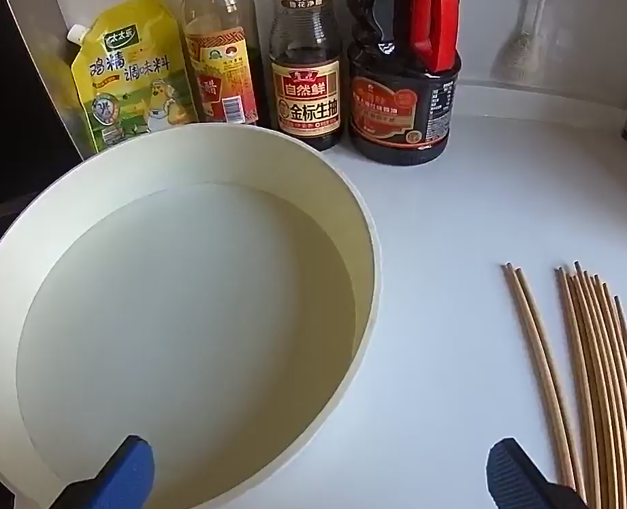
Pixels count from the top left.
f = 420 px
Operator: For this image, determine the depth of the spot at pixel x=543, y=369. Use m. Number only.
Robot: 0.249
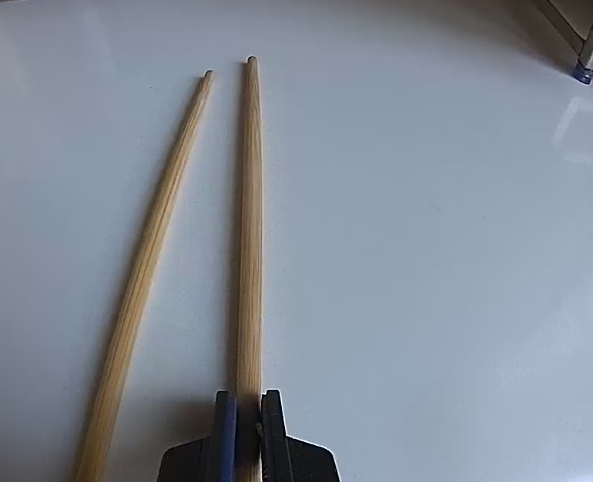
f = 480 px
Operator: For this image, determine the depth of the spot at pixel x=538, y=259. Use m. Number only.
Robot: 0.155
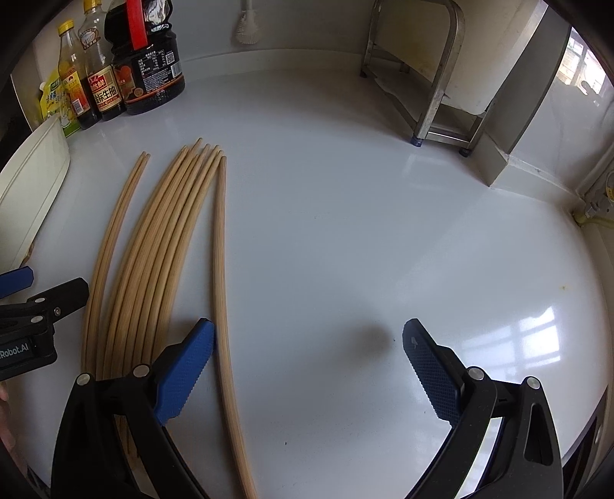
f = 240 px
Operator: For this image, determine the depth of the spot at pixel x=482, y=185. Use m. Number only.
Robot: 0.184
